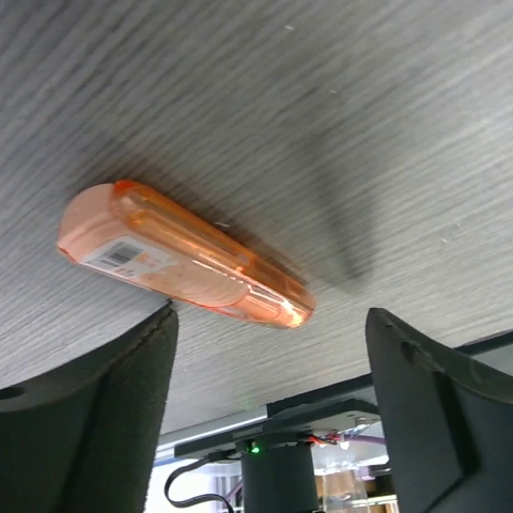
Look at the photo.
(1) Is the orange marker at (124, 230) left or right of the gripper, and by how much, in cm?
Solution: left 3.1 centimeters
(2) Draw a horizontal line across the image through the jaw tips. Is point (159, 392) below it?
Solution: yes
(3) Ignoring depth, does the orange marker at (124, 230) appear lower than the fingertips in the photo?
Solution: no
